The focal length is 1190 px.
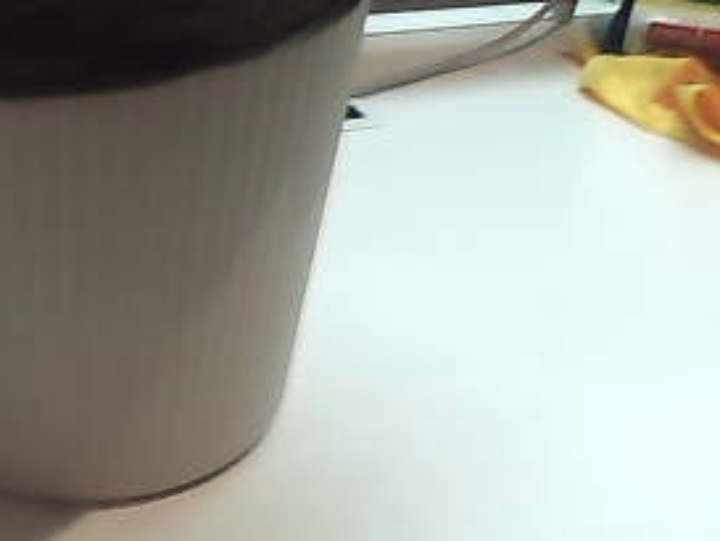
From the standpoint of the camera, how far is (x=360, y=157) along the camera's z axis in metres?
0.82

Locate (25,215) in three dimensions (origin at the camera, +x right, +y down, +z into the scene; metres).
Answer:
(-0.113, -0.018, 0.411)

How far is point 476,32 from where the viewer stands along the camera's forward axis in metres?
1.06

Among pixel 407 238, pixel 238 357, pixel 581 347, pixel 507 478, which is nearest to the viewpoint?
pixel 238 357

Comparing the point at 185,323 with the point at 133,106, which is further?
the point at 185,323

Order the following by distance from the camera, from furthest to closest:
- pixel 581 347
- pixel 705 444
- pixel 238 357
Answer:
pixel 581 347, pixel 705 444, pixel 238 357

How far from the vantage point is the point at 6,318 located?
1.438 ft

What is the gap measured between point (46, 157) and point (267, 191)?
0.08m

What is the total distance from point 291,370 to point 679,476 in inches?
7.79

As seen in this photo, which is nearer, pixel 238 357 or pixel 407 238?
pixel 238 357

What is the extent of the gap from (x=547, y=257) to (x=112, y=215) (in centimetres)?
38.5

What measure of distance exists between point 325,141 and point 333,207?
0.30 meters

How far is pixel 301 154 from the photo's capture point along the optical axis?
44.1 cm

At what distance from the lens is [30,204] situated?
1.339 feet

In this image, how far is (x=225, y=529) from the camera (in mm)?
496

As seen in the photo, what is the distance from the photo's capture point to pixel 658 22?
997mm

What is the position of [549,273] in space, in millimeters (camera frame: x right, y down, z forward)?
(116, 2, 726)

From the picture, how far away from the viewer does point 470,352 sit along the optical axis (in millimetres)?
638

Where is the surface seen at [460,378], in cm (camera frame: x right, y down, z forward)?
(5.2, 5.6, 61.5)

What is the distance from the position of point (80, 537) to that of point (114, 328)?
0.319ft

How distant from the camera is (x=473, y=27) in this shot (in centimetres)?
107.3

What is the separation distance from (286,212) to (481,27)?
66.4 cm
